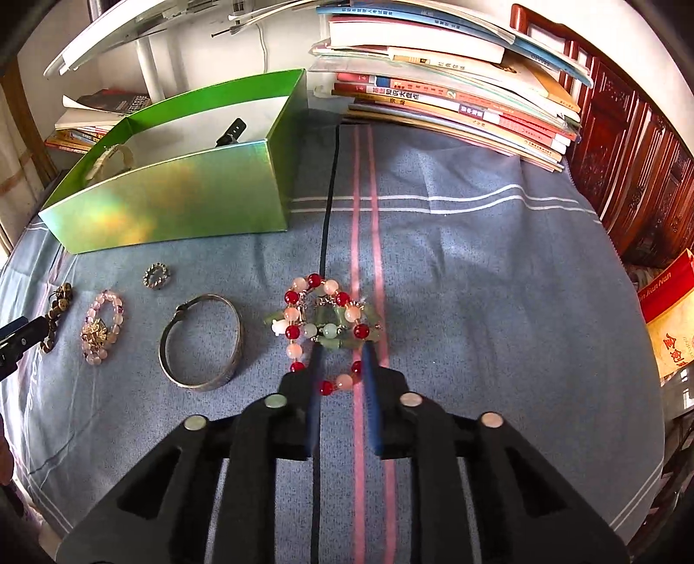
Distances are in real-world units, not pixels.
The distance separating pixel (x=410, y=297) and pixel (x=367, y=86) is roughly 261 mm.
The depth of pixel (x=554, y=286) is 155 mm.
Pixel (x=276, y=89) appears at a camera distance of 250 mm.
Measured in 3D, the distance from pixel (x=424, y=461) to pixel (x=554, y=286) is 181 mm.
